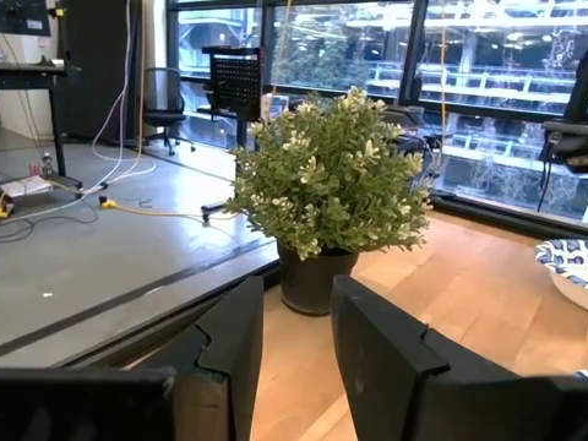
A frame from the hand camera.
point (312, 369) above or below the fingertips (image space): below
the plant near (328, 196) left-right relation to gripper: right
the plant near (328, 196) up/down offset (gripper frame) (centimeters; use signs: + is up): -3.3
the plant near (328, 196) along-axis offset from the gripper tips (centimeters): 21.7
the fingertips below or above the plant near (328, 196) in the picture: below
